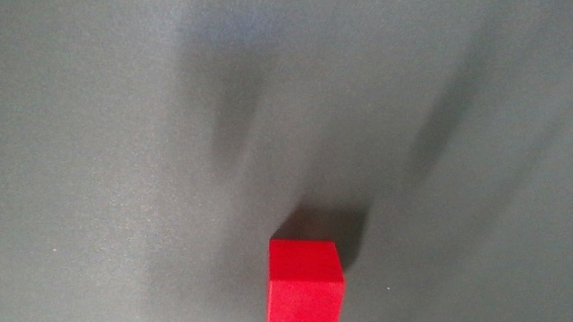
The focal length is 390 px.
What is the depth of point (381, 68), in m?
0.17
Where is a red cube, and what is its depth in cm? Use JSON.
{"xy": [306, 288], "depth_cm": 17.9}
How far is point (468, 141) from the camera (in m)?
0.18
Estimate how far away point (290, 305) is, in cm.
18.3
